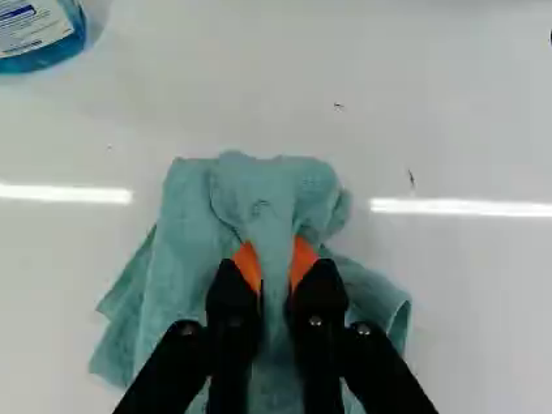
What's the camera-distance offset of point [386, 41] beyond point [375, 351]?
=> By about 0.190 meters.
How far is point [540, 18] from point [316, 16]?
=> 0.240 meters or so.
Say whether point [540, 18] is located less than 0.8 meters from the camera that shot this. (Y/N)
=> Y
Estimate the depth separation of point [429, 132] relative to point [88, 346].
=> I'd say 0.070 meters.
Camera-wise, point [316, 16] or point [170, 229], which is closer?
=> Pretty sure it's point [170, 229].
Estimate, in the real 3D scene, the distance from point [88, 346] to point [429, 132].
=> I'd say 0.304 meters.
